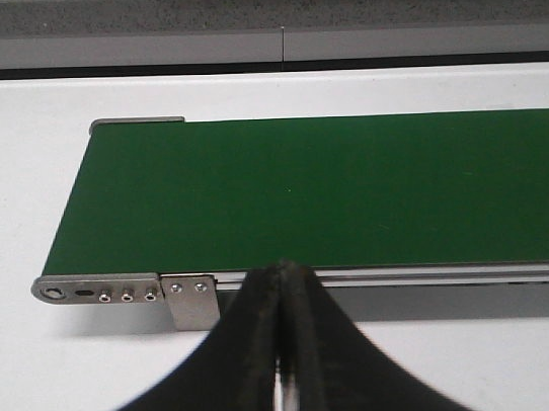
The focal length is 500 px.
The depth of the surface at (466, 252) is 319 millimeters.
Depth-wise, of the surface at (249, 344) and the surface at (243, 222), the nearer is the surface at (249, 344).
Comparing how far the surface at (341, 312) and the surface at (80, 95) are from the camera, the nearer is the surface at (341, 312).
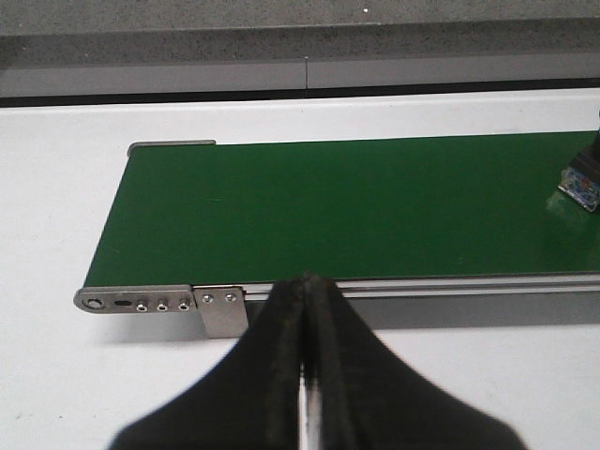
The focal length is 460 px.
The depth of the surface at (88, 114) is 563 millimeters.
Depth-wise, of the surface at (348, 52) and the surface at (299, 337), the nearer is the surface at (299, 337).
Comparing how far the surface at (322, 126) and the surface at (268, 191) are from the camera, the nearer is the surface at (268, 191).
